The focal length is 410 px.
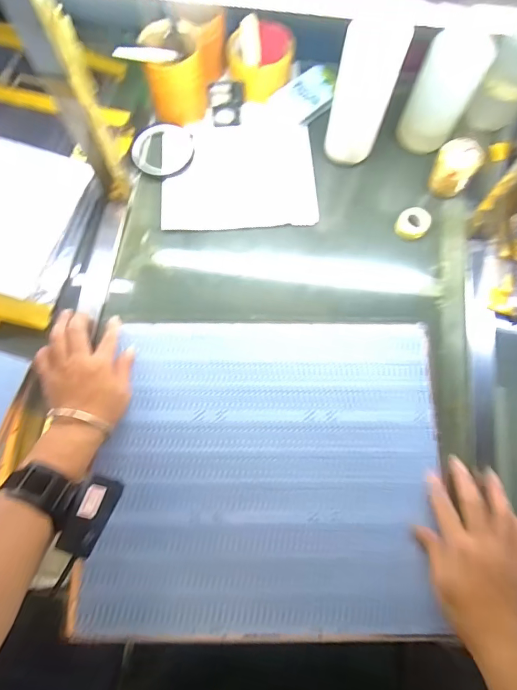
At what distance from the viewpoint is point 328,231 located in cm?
56.8

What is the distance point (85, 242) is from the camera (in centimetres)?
55.3

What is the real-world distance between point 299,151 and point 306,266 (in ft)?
0.62

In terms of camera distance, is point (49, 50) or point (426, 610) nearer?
point (49, 50)

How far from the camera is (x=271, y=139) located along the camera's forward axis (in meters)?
0.62

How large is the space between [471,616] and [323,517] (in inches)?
6.19

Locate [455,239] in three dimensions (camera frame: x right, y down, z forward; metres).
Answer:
(0.271, -0.146, 0.572)

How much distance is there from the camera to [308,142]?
613mm

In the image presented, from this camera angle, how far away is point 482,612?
1.204 feet

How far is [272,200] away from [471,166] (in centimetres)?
26.7

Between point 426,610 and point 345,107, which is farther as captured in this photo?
point 345,107

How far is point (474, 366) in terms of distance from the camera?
1.700 feet

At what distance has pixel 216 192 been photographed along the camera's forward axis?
23.43 inches

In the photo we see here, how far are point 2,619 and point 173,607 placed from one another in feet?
0.56

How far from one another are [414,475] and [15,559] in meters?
0.40

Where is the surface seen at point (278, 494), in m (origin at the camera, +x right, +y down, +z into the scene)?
(0.023, 0.170, 0.472)

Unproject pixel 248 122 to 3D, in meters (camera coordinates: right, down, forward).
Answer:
(-0.015, -0.332, 0.618)

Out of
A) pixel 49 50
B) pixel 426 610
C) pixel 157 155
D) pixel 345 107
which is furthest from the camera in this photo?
pixel 157 155

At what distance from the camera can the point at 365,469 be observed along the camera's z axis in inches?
18.57

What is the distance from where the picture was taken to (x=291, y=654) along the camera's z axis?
75.7 cm

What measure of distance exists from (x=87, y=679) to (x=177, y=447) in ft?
2.14

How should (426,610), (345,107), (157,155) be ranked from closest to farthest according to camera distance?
(426,610) → (345,107) → (157,155)
